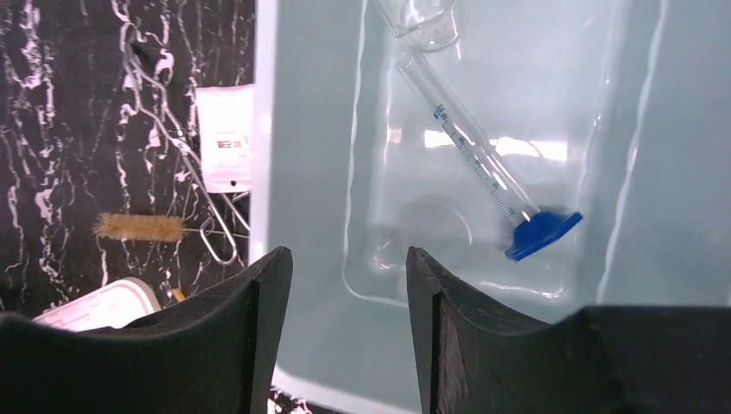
Question: Is the thin white packet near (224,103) rightward of where the gripper currently is?
A. Yes B. No
Answer: B. No

Question: I'd like the distance from the camera to the thin white packet.
A. 21 centimetres B. 34 centimetres C. 13 centimetres
Answer: B. 34 centimetres

